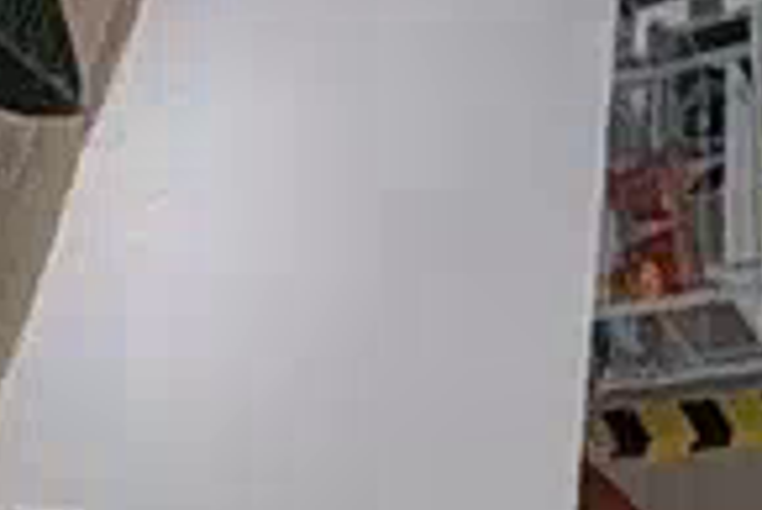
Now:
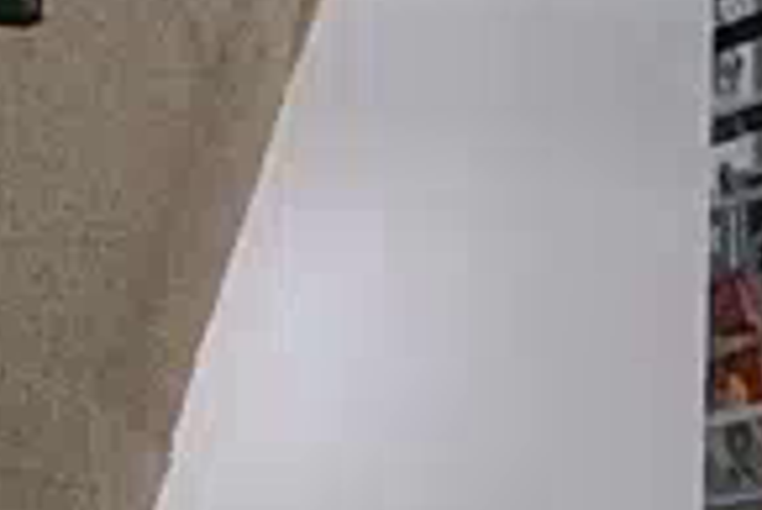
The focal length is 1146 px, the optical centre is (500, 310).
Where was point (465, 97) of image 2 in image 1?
[311, 110]
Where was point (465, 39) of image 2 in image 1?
[314, 38]
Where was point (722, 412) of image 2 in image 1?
[632, 303]
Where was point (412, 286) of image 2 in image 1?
[236, 359]
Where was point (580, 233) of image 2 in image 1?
[448, 239]
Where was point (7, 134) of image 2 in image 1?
out of view
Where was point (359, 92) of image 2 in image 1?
[174, 138]
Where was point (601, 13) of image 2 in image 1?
out of view
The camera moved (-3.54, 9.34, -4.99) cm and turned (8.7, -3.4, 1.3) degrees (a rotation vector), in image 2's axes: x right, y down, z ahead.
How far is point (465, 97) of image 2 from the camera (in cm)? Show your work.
Match in image 1: (311, 110)
Lens distortion: small
Corrected for the turn = (311, 110) rotated by (-8.7, 3.4, -1.3) degrees = (380, 290)
Shift in y = 290 - 97 = 193 px
Pixels from centre = 290 - 310 = -20 px
Depth = (focal length · move down - pixels from centre · move ahead) / shift = (1146 · 9.34 - (-20) · (-4.99)) / 193 = (10703.64 - 99.8) / 193 = 10603.84 / 193 = 54.9 cm
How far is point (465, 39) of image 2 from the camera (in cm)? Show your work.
Match in image 1: (314, 38)
Lens distortion: small
Corrected for the turn = (314, 38) rotated by (-8.7, 3.4, -1.3) degrees = (383, 222)
Shift in y = 222 - 39 = 183 px
Pixels from centre = 222 - 310 = -88 px
Depth = (focal length · move down - pixels from centre · move ahead) / shift = (1146 · 9.34 - (-88) · (-4.99)) / 183 = (10703.64 - 439.12) / 183 = 10264.52 / 183 = 56.1 cm
